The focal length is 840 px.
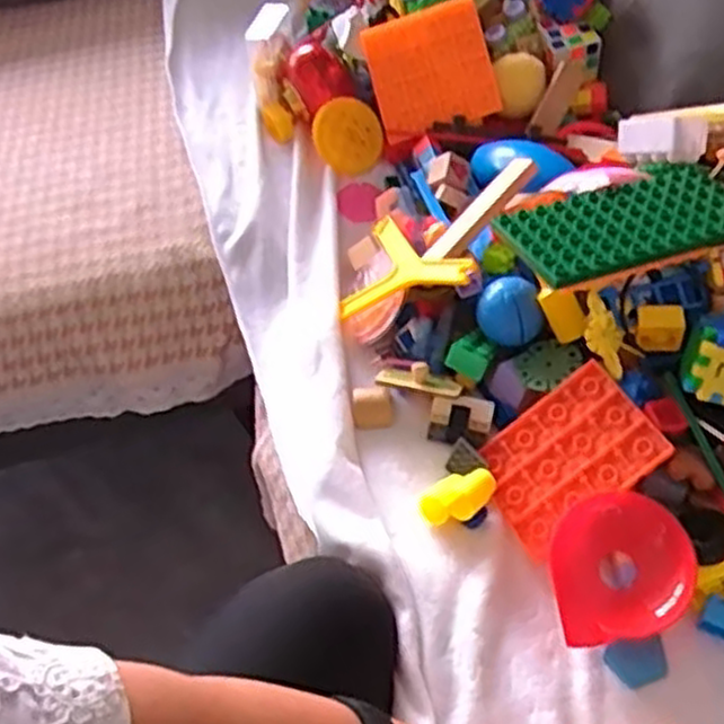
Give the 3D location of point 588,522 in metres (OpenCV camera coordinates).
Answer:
(0.154, 0.109, 0.578)

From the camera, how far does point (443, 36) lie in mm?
849

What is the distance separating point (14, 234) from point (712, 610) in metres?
0.719

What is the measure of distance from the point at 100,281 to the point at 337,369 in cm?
28.5

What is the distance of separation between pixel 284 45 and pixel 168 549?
627 millimetres

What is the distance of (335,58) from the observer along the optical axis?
911mm

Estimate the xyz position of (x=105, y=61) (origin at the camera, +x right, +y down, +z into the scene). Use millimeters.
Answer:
(-335, -392, 1082)

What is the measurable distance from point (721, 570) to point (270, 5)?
2.303 feet

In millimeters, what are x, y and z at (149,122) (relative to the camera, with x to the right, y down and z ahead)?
(-246, -278, 965)

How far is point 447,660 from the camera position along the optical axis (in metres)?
0.555

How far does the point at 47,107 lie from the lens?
1.012 metres

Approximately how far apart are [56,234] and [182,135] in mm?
178

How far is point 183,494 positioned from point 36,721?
2.901 feet

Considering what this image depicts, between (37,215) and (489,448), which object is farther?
(37,215)

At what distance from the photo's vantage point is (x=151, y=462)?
3.809ft

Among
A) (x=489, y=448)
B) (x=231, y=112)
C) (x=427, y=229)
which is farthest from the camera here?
(x=231, y=112)

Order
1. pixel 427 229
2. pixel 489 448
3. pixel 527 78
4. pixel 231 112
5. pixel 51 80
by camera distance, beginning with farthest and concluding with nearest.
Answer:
pixel 51 80 > pixel 231 112 > pixel 527 78 > pixel 427 229 > pixel 489 448

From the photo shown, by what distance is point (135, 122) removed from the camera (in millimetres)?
962

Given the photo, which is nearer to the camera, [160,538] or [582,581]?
[582,581]

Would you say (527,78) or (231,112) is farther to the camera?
(231,112)

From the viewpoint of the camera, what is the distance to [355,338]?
0.732m

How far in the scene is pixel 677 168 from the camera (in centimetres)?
68.3

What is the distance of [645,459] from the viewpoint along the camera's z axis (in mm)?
589
